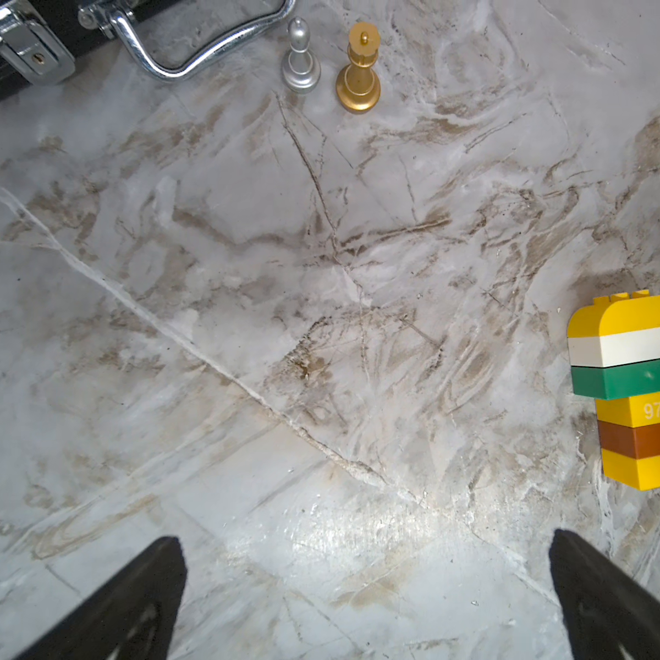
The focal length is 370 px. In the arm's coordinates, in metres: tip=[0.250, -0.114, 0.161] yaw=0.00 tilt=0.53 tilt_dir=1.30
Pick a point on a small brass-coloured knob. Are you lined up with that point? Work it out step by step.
Small brass-coloured knob: at (356, 81)
Going straight down, the gripper lands at: (332, 434)
Gap right in the image ≈ 0.014 m
Gap up in the image ≈ 0.208 m
Image right, in the arm's axes = (cos(yaw), sin(yaw)) = (cos(0.00), sin(0.00)) = (1.000, 0.000)
Image up, in the arm's axes = (-sin(yaw), cos(yaw)) = (0.000, 1.000)
Move = gap right * image right + gap up * image up = 0.014 * (1.000, 0.000) + 0.208 * (0.000, 1.000) = (0.014, 0.208) m
New position = tip + move = (0.250, -0.114) + (0.014, 0.208) = (0.264, 0.094) m
Distance to move = sqrt(0.014^2 + 0.208^2) = 0.208 m
Lined up (within 0.02 m)? 0.208 >= 0.02, so no
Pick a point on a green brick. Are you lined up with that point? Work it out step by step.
Green brick: at (649, 377)
Going straight down, the gripper lands at: (332, 434)
Gap right in the image ≈ 0.203 m
Gap up in the image ≈ 0.034 m
Image right, in the arm's axes = (cos(yaw), sin(yaw)) = (cos(0.00), sin(0.00)) = (1.000, 0.000)
Image up, in the arm's axes = (-sin(yaw), cos(yaw)) = (0.000, 1.000)
Move = gap right * image right + gap up * image up = 0.203 * (1.000, 0.000) + 0.034 * (0.000, 1.000) = (0.203, 0.034) m
New position = tip + move = (0.250, -0.114) + (0.203, 0.034) = (0.453, -0.080) m
Distance to move = sqrt(0.203^2 + 0.034^2) = 0.206 m
Lined up (within 0.02 m)? 0.206 >= 0.02, so no
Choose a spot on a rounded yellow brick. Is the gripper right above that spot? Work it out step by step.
Rounded yellow brick: at (623, 312)
Going straight down, the gripper lands at: (332, 434)
Gap right in the image ≈ 0.185 m
Gap up in the image ≈ 0.073 m
Image right, in the arm's axes = (cos(yaw), sin(yaw)) = (cos(0.00), sin(0.00)) = (1.000, 0.000)
Image up, in the arm's axes = (-sin(yaw), cos(yaw)) = (0.000, 1.000)
Move = gap right * image right + gap up * image up = 0.185 * (1.000, 0.000) + 0.073 * (0.000, 1.000) = (0.185, 0.073) m
New position = tip + move = (0.250, -0.114) + (0.185, 0.073) = (0.435, -0.041) m
Distance to move = sqrt(0.185^2 + 0.073^2) = 0.199 m
Lined up (within 0.02 m)? 0.199 >= 0.02, so no
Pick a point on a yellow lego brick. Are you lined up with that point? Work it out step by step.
Yellow lego brick: at (649, 473)
Going straight down, the gripper lands at: (332, 434)
Gap right in the image ≈ 0.204 m
Gap up in the image ≈ -0.024 m
Image right, in the arm's axes = (cos(yaw), sin(yaw)) = (cos(0.00), sin(0.00)) = (1.000, 0.000)
Image up, in the arm's axes = (-sin(yaw), cos(yaw)) = (0.000, 1.000)
Move = gap right * image right + gap up * image up = 0.204 * (1.000, 0.000) + (-0.024) * (0.000, 1.000) = (0.204, -0.024) m
New position = tip + move = (0.250, -0.114) + (0.204, -0.024) = (0.454, -0.138) m
Distance to move = sqrt(0.204^2 + (-0.024)^2) = 0.205 m
Lined up (within 0.02 m)? 0.205 >= 0.02, so no
